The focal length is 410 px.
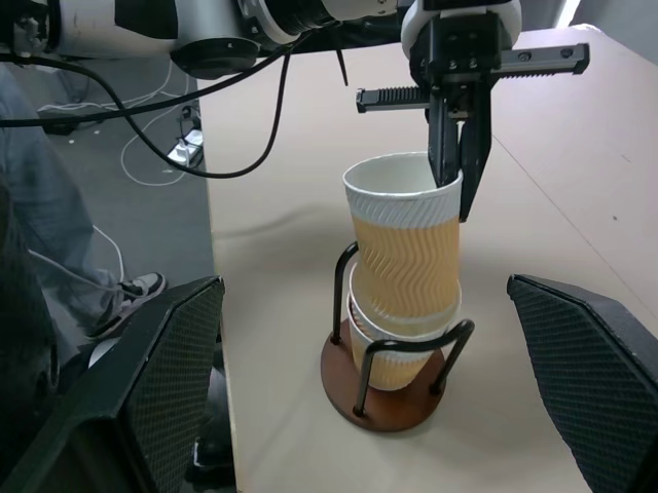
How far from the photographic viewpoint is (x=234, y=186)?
1.588 ft

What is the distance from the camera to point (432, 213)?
195 millimetres

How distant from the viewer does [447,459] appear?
296mm

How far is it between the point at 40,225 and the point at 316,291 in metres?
0.822

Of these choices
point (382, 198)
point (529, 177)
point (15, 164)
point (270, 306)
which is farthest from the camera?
point (15, 164)

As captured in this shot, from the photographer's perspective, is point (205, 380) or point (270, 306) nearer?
point (205, 380)

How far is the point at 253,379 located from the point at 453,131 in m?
0.240

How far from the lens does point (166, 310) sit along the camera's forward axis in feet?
0.251

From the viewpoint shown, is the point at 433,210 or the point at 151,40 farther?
the point at 151,40

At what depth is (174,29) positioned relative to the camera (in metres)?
0.303

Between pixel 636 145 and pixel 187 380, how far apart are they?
0.677m

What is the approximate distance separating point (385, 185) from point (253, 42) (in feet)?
0.583

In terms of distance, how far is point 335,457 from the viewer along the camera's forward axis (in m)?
0.297

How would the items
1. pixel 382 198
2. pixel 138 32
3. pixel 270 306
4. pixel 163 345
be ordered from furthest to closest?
pixel 270 306
pixel 138 32
pixel 382 198
pixel 163 345

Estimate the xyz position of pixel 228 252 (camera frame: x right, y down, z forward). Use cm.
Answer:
(-10.0, 0.4, 42.0)

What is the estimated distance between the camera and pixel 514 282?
0.104 metres

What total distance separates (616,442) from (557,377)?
18 millimetres

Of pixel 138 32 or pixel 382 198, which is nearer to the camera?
pixel 382 198

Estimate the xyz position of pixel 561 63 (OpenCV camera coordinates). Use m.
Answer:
(0.128, -0.101, 0.220)

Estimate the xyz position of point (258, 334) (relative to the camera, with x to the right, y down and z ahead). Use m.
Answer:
(-0.060, 0.076, 0.360)

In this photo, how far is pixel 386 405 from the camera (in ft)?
1.026

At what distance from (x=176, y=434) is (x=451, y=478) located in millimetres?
278

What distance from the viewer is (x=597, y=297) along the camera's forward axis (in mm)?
79
